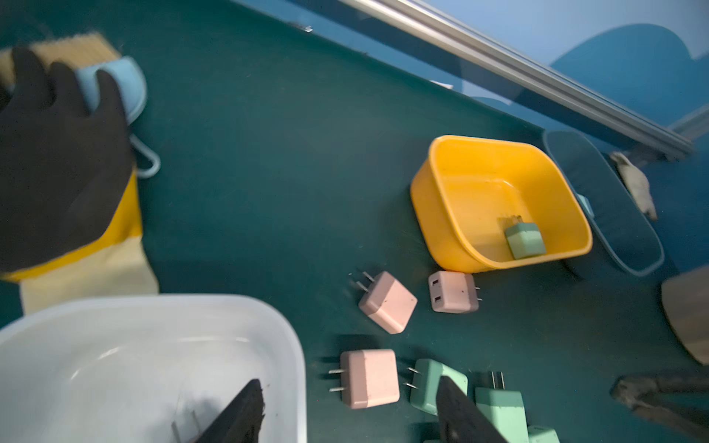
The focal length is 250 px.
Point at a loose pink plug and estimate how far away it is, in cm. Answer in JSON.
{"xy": [368, 377], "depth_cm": 20.2}
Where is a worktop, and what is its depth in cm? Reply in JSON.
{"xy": [268, 173], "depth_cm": 26.7}
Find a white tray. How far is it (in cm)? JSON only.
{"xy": [191, 307], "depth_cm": 15.4}
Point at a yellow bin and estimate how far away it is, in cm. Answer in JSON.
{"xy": [422, 207], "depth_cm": 29.2}
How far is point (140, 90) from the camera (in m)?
0.246
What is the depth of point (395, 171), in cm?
33.0
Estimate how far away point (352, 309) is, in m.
0.243
